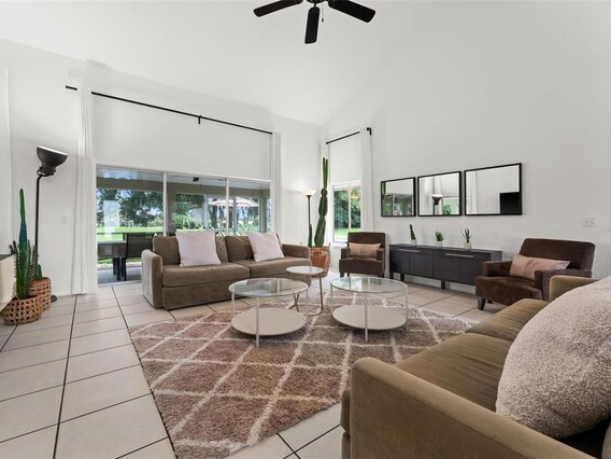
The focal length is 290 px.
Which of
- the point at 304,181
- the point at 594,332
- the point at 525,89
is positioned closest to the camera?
the point at 594,332

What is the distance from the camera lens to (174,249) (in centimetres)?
383

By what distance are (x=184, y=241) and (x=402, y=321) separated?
9.36 feet

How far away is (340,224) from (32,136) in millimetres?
5397

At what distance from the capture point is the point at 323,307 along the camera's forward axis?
330cm

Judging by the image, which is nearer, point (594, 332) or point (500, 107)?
point (594, 332)

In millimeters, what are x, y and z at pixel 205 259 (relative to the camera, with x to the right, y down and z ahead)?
(-1352, 399, 3803)

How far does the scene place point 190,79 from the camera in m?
4.69

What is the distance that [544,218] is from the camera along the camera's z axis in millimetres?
3638

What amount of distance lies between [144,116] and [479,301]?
543 centimetres

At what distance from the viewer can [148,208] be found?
4.69 metres

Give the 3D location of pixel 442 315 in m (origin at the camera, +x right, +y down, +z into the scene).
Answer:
(1.48, 0.93, 3.17)

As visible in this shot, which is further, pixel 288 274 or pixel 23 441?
pixel 288 274

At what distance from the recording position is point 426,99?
4.78 m

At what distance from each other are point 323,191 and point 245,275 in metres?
2.86

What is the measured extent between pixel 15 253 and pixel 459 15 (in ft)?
21.2

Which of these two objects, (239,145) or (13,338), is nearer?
(13,338)

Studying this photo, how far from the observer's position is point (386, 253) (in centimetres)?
504

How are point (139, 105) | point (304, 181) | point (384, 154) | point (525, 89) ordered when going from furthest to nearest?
point (304, 181) → point (384, 154) → point (139, 105) → point (525, 89)

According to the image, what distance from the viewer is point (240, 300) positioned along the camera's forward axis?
369 cm

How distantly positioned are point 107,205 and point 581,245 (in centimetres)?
609

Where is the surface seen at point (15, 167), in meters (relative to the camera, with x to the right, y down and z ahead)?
(-3.78, -0.80, 3.57)

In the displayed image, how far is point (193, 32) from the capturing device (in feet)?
13.1
